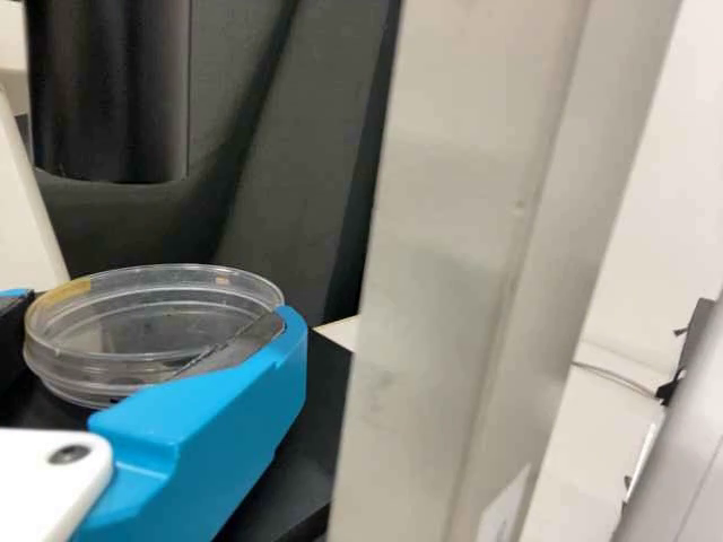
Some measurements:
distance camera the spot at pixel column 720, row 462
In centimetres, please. 10.1
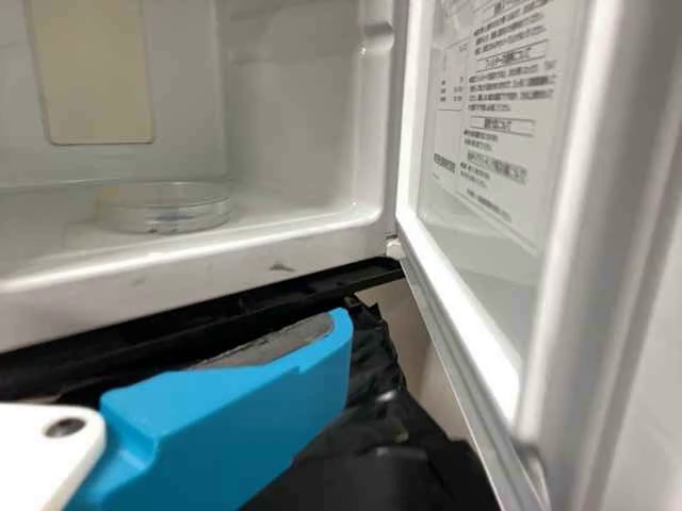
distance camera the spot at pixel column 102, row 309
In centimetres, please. 28.1
